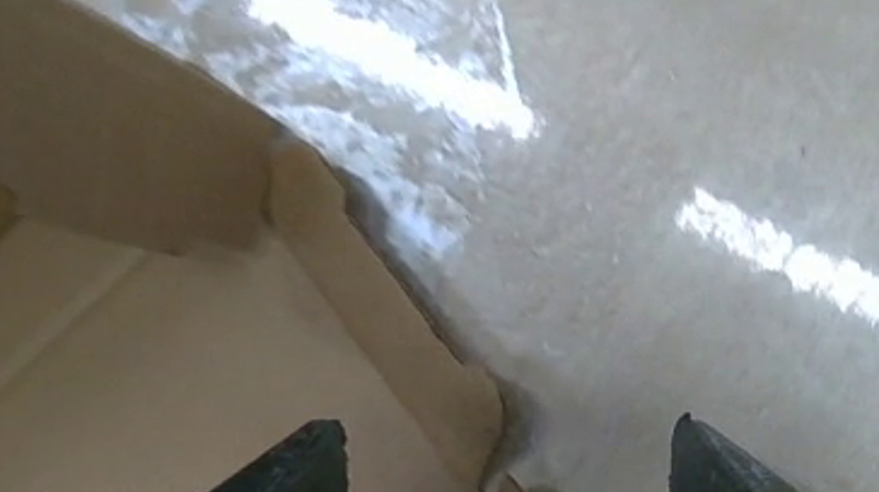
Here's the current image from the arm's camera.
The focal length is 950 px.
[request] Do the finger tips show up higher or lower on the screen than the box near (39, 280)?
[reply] Lower.
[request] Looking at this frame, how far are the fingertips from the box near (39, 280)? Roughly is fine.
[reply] 11 centimeters.
